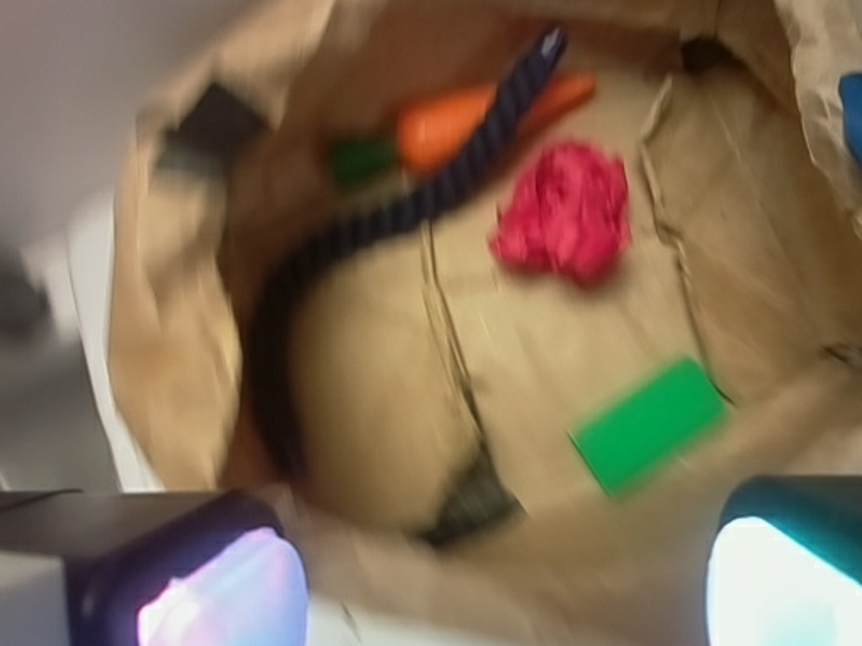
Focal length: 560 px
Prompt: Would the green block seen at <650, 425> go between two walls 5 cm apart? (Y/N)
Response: Y

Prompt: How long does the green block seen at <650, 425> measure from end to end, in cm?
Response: 6.2 cm

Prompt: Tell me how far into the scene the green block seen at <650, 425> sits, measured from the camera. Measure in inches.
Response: 9.1 in

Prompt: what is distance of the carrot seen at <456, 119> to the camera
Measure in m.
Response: 0.246 m

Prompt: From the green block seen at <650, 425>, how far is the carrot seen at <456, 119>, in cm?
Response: 15.6 cm

